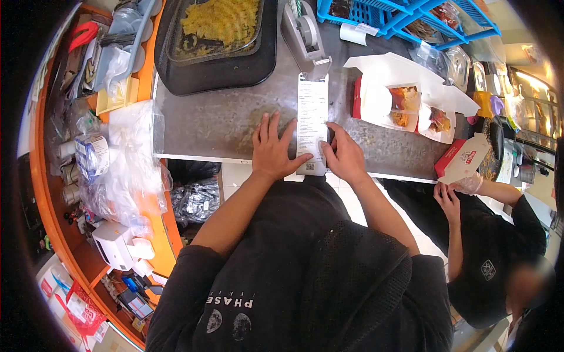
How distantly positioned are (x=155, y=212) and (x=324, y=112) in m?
0.62

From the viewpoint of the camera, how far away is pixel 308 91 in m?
0.43

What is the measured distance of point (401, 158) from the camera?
49.3cm

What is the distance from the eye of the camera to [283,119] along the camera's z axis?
0.45m

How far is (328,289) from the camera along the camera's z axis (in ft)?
0.57

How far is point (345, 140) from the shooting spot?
1.340 ft

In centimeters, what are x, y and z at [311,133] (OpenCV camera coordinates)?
(4.6, -11.0, 46.4)

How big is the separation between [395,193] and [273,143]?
39.95 inches

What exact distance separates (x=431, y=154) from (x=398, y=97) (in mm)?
265

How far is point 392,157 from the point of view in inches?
19.32

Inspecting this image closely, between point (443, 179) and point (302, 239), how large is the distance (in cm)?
52.6

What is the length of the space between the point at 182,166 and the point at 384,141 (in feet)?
4.27

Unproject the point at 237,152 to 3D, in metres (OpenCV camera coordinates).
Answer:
(-0.150, -0.064, 0.468)

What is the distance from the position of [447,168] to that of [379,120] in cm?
29.7

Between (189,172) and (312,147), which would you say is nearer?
(312,147)

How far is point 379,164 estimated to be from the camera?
0.50 meters

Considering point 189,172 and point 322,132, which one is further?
point 189,172

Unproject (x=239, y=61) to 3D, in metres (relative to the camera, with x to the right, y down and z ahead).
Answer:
(-0.141, -0.302, 0.390)

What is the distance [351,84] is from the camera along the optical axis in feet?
1.40

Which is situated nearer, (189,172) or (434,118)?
(434,118)

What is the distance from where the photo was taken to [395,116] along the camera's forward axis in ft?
1.36
